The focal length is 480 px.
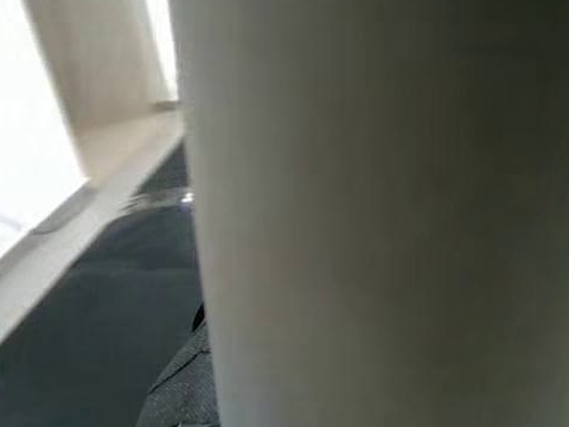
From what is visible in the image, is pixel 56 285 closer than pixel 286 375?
No

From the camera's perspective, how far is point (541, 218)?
0.131 feet

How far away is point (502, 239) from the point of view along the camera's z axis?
4.1 centimetres

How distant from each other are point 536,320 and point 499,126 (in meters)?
0.02

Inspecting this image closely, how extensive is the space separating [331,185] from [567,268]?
2.3 centimetres

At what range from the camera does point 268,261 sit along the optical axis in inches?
1.88

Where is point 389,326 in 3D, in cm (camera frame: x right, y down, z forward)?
(1.0, 1.1, 4.6)

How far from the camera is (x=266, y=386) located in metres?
0.05

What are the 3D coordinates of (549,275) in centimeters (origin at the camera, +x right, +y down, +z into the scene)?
(2.4, 0.6, 4.2)

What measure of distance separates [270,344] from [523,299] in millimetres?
26

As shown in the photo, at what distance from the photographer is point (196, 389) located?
2.65 inches

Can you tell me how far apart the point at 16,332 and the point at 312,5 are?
0.40 meters

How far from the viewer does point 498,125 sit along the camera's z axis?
0.122 ft

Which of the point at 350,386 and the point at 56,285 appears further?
the point at 56,285

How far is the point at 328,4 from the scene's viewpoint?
37 millimetres

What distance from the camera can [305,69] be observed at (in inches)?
1.54

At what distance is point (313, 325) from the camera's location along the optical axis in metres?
0.05

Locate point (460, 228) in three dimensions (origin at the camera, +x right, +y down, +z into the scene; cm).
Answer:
(1.5, 0.1, 4.1)

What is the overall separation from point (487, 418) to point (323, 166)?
0.106ft
